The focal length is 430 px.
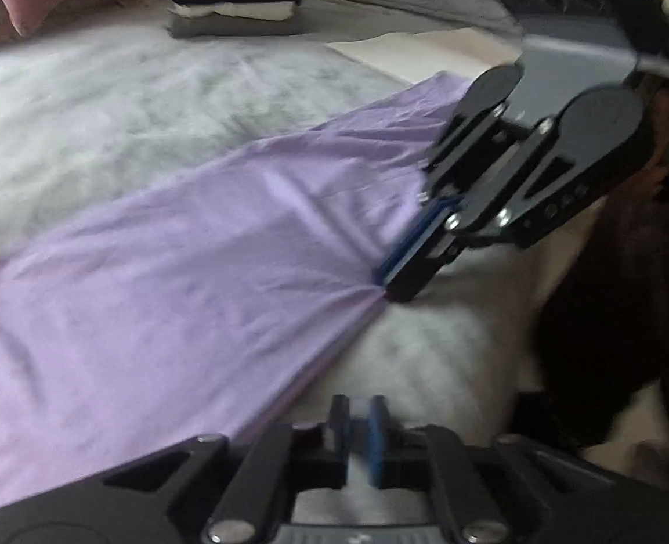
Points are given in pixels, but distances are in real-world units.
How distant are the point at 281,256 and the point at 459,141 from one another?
0.115 metres

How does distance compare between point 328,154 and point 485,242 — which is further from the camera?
point 328,154

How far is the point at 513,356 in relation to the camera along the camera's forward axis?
202 mm

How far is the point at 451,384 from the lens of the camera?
179 millimetres

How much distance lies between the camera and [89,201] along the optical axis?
24.8 cm

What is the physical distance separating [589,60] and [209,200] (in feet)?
0.721

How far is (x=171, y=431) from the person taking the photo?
5.72 inches

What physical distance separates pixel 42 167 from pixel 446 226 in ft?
1.002

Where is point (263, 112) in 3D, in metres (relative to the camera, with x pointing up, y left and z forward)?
(0.138, 0.062, 0.355)

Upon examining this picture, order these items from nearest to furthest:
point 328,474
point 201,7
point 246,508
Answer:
1. point 246,508
2. point 328,474
3. point 201,7

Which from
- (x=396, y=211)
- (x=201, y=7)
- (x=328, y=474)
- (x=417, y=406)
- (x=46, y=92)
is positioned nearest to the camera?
(x=328, y=474)

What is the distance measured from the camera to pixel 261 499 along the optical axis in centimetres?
6.6

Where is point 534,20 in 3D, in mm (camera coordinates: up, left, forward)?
(136, -103, 185)

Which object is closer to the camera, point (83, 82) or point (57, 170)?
point (57, 170)

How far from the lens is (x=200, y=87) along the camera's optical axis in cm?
40.3

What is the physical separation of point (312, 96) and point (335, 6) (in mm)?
458

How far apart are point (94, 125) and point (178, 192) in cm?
17.3

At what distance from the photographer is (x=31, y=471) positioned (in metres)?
0.120

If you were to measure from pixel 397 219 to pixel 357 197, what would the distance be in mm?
28

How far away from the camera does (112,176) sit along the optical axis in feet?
0.887

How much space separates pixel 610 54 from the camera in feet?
0.499

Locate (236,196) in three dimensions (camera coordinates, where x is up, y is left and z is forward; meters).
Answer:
(0.045, 0.059, 0.253)
